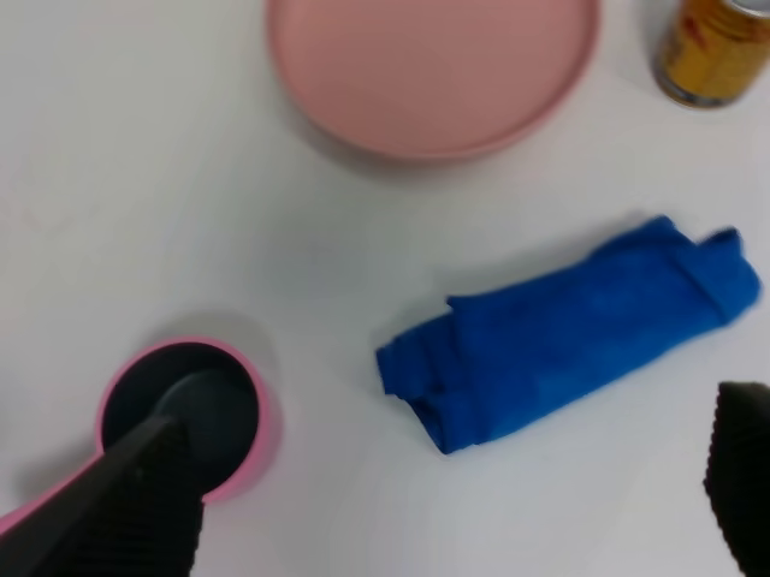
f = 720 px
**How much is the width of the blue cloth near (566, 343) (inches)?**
Maybe 2.6 inches.

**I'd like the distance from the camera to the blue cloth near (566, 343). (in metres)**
About 0.365 metres from the camera.

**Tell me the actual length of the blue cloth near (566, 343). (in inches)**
Best guess, 7.4 inches.

